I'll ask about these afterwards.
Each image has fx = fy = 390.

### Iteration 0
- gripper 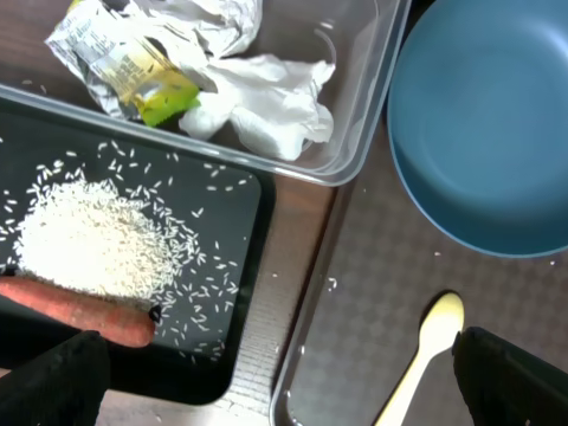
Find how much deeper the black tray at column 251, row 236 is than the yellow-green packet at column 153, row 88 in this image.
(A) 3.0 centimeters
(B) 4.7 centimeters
(B)
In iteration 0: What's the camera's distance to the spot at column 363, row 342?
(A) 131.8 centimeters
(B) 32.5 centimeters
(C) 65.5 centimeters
(B)

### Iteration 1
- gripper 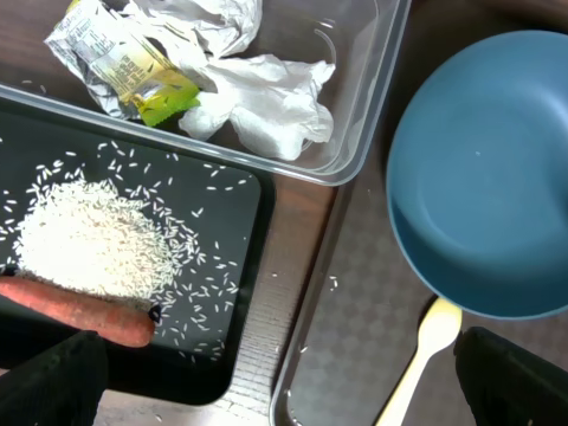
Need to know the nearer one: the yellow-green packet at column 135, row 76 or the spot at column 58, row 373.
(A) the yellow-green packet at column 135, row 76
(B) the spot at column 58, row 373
(B)
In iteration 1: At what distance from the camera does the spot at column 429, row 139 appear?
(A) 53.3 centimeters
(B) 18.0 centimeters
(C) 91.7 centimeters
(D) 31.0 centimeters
(D)
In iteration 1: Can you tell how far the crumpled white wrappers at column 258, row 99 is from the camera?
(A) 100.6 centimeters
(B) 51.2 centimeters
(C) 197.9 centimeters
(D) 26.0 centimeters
(D)
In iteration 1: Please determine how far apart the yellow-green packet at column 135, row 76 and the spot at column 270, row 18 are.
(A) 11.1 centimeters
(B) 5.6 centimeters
(A)
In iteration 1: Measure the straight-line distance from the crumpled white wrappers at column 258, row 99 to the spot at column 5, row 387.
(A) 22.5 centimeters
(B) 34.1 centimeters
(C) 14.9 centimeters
(A)
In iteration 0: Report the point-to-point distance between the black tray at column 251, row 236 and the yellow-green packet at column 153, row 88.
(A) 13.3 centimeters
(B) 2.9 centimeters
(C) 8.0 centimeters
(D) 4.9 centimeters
(A)
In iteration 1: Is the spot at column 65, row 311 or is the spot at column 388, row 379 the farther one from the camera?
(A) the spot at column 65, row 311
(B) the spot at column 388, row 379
(B)
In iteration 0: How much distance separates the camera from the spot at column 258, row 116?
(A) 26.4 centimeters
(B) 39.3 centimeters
(A)
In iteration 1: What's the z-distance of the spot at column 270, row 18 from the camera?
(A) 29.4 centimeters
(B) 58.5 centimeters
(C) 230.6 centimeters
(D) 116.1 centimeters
(A)
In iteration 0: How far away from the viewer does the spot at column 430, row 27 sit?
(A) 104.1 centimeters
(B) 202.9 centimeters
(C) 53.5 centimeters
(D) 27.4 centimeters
(D)
